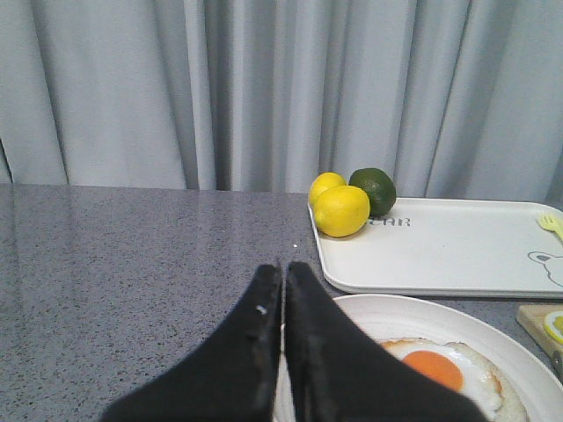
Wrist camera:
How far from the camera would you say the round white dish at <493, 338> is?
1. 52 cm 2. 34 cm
2.
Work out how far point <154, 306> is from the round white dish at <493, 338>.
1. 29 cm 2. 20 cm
1.
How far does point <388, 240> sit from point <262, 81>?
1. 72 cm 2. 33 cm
2.
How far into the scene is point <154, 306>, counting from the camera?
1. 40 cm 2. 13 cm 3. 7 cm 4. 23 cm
1.
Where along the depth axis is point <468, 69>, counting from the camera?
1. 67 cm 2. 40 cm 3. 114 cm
1.
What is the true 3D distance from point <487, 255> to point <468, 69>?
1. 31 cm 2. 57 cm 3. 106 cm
1.
